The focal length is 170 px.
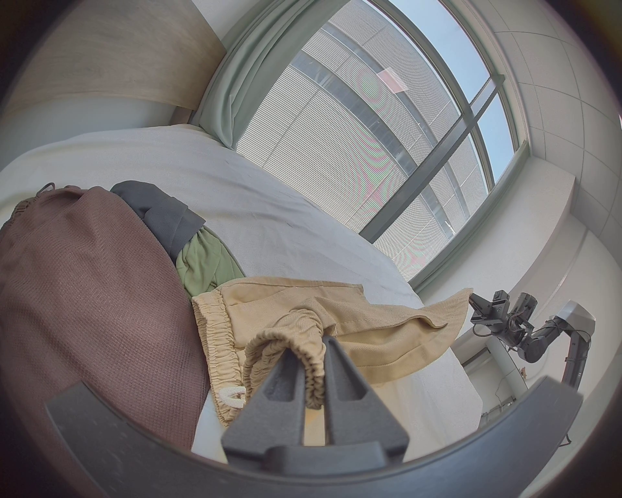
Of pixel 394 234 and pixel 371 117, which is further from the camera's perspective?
pixel 394 234

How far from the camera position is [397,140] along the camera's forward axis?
43.33 inches

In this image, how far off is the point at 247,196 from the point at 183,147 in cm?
31.0

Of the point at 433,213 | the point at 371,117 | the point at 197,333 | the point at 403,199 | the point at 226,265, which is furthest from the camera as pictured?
the point at 433,213

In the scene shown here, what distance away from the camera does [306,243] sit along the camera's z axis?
53.1cm

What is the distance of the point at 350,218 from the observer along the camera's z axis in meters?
1.443

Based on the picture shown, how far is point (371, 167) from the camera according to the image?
3.929 feet

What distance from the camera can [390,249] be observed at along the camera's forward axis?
1644 millimetres

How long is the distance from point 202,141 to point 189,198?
53.1cm

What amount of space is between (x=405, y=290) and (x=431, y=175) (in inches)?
39.54

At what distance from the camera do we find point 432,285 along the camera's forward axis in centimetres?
179.4

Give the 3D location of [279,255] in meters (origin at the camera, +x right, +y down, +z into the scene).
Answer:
(-0.071, 0.014, 0.377)

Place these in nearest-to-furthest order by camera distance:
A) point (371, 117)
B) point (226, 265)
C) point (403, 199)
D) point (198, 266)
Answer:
1. point (198, 266)
2. point (226, 265)
3. point (371, 117)
4. point (403, 199)

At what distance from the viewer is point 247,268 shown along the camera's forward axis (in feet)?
0.924

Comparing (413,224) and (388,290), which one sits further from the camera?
(413,224)

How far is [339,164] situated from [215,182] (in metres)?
0.966

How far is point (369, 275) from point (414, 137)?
127.4cm

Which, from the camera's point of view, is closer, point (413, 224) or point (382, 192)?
point (382, 192)

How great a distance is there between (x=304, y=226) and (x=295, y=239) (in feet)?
0.488

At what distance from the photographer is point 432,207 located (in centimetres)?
144.0

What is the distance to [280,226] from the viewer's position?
19.45 inches

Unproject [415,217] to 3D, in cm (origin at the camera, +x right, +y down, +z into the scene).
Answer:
(103.0, -31.6, 147.4)

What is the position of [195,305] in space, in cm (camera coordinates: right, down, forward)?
(-12.4, 6.0, 15.4)
